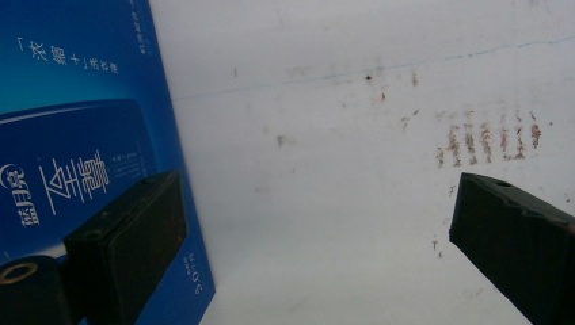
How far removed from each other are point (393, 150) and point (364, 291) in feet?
0.39

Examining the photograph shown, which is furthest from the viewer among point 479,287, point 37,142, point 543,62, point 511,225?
point 479,287

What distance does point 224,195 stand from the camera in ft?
0.76

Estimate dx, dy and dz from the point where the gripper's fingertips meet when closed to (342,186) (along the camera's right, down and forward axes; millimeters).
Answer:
(32, 10, 109)

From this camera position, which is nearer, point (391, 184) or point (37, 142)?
point (37, 142)

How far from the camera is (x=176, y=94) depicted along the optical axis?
8.55 inches

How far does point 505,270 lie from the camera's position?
0.07 m

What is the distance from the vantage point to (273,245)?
236 millimetres

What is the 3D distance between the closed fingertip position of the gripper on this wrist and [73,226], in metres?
0.10

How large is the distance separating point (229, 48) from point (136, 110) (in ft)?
0.26

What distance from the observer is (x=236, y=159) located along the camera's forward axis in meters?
0.22

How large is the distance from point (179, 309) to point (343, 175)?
143 mm

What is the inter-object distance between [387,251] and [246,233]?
0.11 metres

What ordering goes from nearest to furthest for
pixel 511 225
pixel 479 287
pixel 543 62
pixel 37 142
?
pixel 511 225, pixel 37 142, pixel 543 62, pixel 479 287

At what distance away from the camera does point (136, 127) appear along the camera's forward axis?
16.6cm

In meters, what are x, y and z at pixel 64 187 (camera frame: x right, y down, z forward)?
(-0.086, 0.010, 0.113)

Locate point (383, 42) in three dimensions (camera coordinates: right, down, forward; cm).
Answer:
(6.5, -8.3, 20.2)

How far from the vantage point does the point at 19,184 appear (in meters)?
0.10

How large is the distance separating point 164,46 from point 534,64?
0.26m

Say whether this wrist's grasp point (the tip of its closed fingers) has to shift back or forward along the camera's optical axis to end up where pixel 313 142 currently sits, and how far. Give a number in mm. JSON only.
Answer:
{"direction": "forward", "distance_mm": 104}

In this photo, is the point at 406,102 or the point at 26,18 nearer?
the point at 26,18

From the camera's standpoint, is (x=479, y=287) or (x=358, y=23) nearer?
(x=358, y=23)

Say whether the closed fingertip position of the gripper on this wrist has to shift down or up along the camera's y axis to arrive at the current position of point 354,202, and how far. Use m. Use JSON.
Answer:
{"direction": "down", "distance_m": 0.023}

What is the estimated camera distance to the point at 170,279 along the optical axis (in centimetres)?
17.9

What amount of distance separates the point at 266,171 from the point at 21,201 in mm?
147

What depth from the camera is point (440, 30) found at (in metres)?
0.20

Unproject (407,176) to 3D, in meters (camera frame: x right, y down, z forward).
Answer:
(0.089, 0.010, 0.218)
